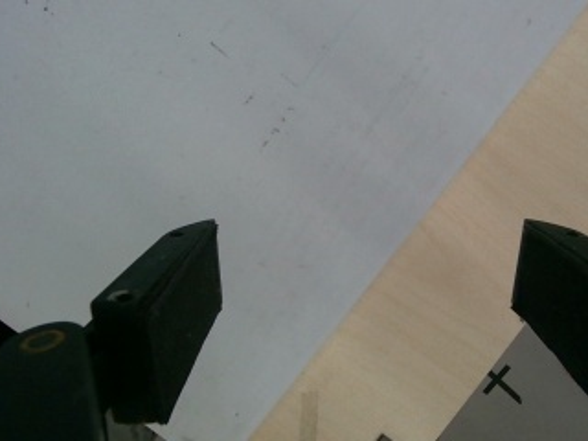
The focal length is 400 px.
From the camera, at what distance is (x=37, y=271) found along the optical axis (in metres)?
0.289

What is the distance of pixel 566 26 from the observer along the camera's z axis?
10.32 inches

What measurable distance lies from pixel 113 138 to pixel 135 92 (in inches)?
1.37

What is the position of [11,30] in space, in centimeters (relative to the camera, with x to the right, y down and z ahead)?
(-18.8, -12.8, 28.5)

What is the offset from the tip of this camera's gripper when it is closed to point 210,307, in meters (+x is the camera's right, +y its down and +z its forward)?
(-0.039, 0.014, -0.015)

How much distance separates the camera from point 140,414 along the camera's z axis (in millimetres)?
73

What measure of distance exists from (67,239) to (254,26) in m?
0.194

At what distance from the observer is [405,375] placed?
29.5 cm

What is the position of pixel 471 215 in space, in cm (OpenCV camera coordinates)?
(13.3, -0.3, 28.9)

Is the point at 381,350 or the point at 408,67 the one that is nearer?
the point at 408,67

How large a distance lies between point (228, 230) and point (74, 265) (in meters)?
0.108

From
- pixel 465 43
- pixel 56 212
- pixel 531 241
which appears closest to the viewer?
pixel 531 241

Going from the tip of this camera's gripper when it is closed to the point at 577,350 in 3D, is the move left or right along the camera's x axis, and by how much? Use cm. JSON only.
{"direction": "right", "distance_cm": 3.7}

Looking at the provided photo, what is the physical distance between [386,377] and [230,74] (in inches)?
9.70

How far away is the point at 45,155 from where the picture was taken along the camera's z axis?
0.286 metres

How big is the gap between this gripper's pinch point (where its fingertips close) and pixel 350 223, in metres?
0.165

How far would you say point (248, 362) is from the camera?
0.926 feet

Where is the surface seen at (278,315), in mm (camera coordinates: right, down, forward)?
(-10, 66, 280)

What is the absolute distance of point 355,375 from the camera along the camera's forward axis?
297mm

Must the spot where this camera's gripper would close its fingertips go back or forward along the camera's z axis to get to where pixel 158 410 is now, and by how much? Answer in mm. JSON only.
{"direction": "back", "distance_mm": 39}

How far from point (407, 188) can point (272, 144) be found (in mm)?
97

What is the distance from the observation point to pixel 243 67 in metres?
0.276

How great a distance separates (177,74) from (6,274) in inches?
7.09

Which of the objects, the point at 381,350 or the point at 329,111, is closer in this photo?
the point at 329,111

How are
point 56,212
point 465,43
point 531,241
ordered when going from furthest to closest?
point 56,212 > point 465,43 > point 531,241

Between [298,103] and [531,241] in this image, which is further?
[298,103]

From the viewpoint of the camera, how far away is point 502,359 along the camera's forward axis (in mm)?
980
